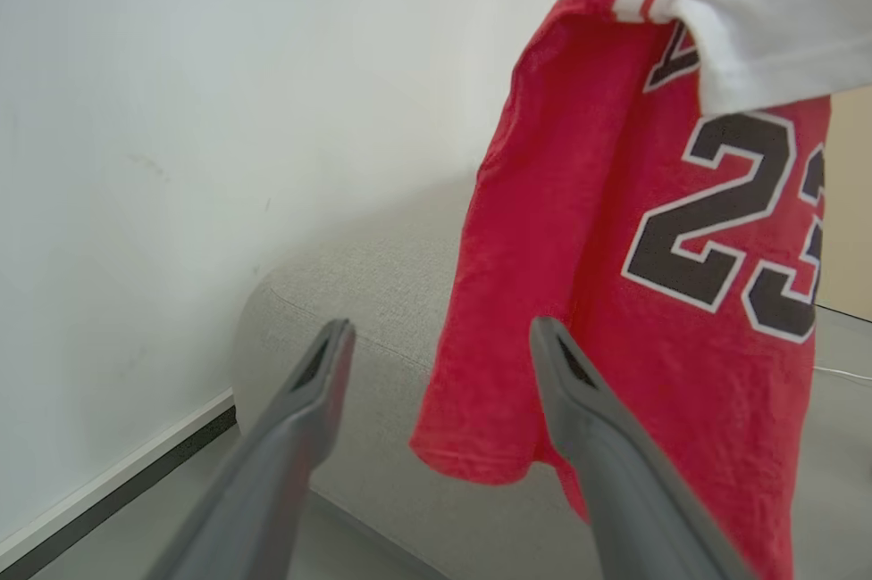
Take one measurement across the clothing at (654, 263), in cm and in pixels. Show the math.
Actual size ≈ 15.3 cm
Edge pixels: (466, 218), (811, 302)
Size in pixels = √((811 − 466)² + (302 − 218)²) = 355 px
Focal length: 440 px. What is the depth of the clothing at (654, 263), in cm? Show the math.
Distance = focal length × actual size / size in pixels = 440 × 15.3 / 355 = 19.0 cm
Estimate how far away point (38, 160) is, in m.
0.374
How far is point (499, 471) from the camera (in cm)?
23.1
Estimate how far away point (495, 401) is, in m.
0.225
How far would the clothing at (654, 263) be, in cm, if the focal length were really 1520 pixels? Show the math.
Distance = focal length × actual size / size in pixels = 1520 × 15.3 / 355 = 65.5 cm
